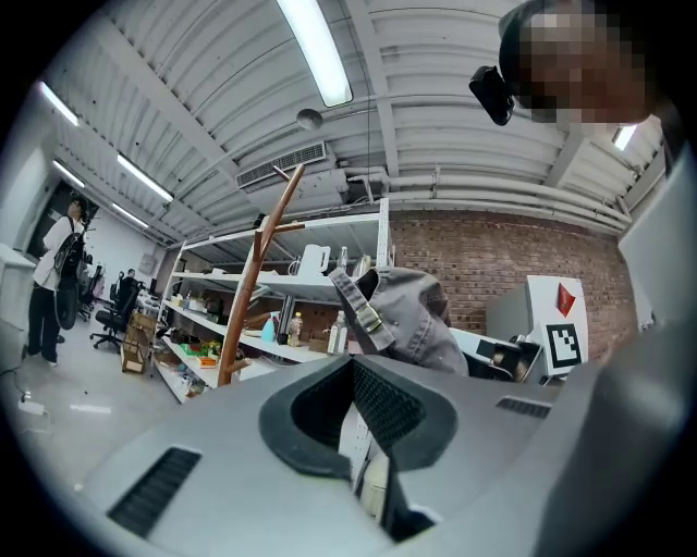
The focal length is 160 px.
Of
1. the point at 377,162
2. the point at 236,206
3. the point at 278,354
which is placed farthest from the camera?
the point at 236,206

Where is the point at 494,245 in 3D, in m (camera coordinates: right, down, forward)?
(1.459, -0.314, 1.324)

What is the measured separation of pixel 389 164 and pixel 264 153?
145.0 centimetres

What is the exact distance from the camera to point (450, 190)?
52.59 inches

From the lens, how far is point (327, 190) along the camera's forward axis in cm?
165.4

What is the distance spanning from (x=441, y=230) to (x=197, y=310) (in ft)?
9.66

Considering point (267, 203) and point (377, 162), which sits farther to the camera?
point (267, 203)

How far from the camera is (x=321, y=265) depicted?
103.3 centimetres

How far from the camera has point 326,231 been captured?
3.838 ft

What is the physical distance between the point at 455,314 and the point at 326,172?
176.6 centimetres

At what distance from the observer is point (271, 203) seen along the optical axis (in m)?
1.93

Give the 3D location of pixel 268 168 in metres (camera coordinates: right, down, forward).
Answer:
(-0.870, -1.166, 1.473)

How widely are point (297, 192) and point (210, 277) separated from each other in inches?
50.78

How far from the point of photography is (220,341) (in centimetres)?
145.5

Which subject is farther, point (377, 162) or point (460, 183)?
point (377, 162)

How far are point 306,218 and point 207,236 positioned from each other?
256.3 cm

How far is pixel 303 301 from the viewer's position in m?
1.64

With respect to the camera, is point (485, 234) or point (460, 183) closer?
point (460, 183)

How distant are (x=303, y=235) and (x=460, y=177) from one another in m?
1.48

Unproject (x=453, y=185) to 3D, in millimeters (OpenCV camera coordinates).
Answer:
(1010, -889, 1327)

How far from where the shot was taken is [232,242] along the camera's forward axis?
1.51m

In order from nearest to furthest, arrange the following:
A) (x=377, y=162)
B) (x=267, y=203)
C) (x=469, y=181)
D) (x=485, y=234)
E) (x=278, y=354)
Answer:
(x=278, y=354)
(x=469, y=181)
(x=485, y=234)
(x=377, y=162)
(x=267, y=203)

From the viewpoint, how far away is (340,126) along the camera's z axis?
1.25 metres
